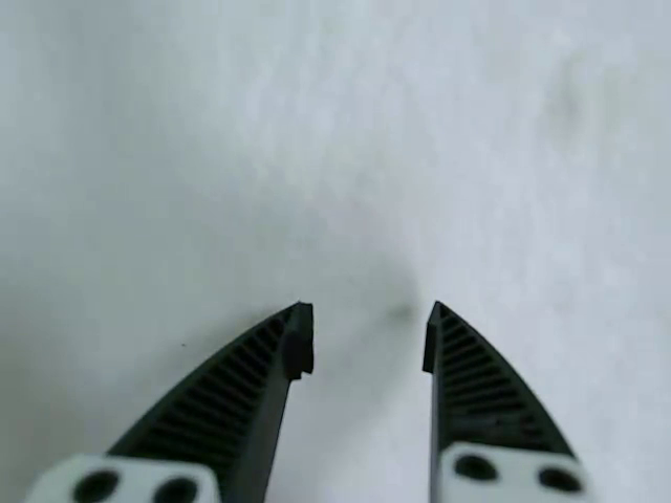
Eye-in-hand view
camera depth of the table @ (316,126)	0.131 m.
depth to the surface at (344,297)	0.133 m.
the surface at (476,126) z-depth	0.126 m.
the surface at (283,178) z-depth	0.133 m.
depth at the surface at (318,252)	0.133 m.
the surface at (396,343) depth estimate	0.133 m.
